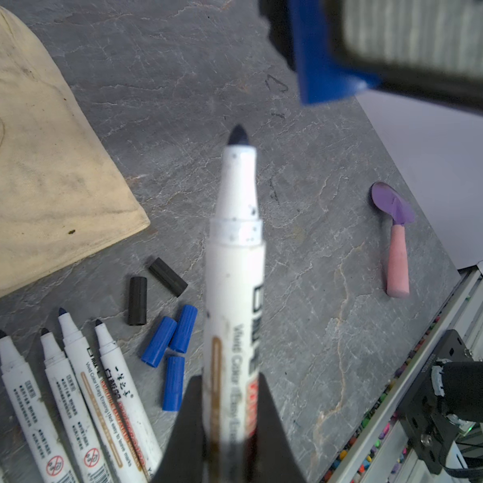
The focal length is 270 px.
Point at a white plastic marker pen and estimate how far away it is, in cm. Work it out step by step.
Pixel: (235, 247)
Edge pixels: (205, 303), (262, 305)
Size in pixels = √((262 - 205)² + (305 - 303)²) = 57 px
True size ≈ 1.2 cm
Depth = focal length · true size / size in pixels = 270 · 1.2 / 57 = 5.7 cm
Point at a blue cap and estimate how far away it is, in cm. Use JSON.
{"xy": [179, 344], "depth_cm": 20.9}
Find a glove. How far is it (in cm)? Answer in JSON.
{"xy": [13, 193], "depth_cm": 19.9}
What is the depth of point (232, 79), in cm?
38.2
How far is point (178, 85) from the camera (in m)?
0.33
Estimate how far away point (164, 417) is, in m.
0.20
